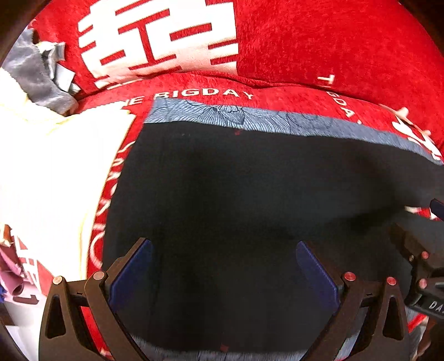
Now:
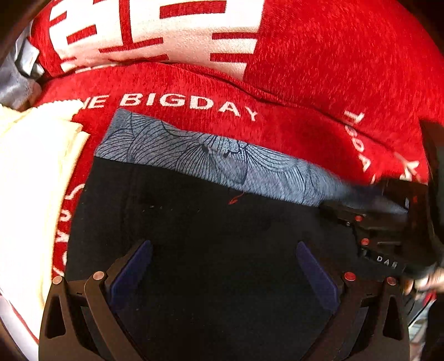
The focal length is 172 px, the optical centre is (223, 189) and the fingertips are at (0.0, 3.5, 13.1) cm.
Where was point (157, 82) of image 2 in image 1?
[177, 84]
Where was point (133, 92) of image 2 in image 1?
[162, 92]
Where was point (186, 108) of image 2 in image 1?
[200, 95]
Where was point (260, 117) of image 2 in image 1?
[255, 97]
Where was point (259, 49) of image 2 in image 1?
[241, 49]
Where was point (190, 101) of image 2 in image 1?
[202, 91]
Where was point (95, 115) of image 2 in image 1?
[136, 107]
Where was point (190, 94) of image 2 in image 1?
[202, 88]
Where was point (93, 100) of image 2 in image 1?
[132, 100]
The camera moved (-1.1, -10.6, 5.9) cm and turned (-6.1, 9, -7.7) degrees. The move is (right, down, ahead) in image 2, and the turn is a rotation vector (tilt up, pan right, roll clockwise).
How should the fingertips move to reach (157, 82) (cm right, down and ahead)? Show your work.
In image 1: (177, 84)
Lens distortion: too large to triangulate
Estimated depth ~ 20.0 cm
Right of the camera ~ -9.5 cm
Down from the camera ~ -15.5 cm
Offset = (right, down, depth) - fingertips = (-9.5, -15.5, 20.0) - (0.0, 3.5, 13.1) = (-9.5, -19.0, 6.9) cm
Would the fingertips close on that exact spot? no
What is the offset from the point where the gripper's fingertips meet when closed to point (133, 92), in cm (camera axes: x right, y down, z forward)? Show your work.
In image 1: (162, 92)
Lens distortion: too large to triangulate
Estimated depth ~ 18.9 cm
Right of the camera ~ -12.5 cm
Down from the camera ~ -13.5 cm
Offset = (right, down, depth) - fingertips = (-12.5, -13.5, 18.9) - (0.0, 3.5, 13.1) = (-12.5, -17.0, 5.8) cm
Would the fingertips close on that exact spot? no
